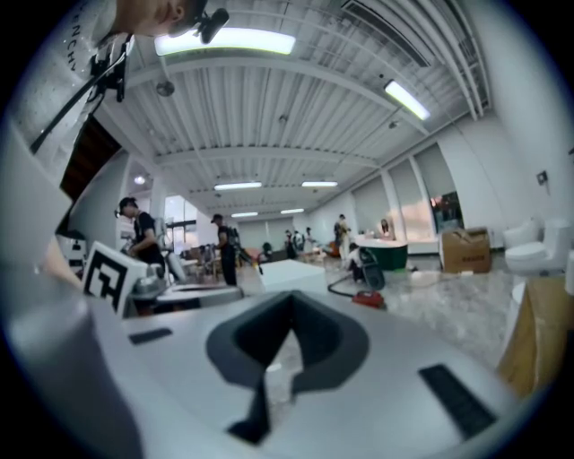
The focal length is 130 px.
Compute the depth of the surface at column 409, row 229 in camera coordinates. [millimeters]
The distance between the lens and the surface at column 409, row 229 is 3162 millimeters.
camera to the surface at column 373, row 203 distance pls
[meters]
The surface at column 373, row 203 lies at roughly 4.331 meters from the camera.
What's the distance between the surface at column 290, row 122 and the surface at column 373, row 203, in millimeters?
The vector from the surface at column 290, row 122 to the surface at column 373, row 203 has a length of 3861 millimeters.
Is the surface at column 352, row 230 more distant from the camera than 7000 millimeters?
Nope.
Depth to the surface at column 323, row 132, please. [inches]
From the lens, the surface at column 323, row 132 is about 96.1 inches away.
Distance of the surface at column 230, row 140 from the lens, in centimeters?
The depth of the surface at column 230, row 140 is 228.9 centimeters.
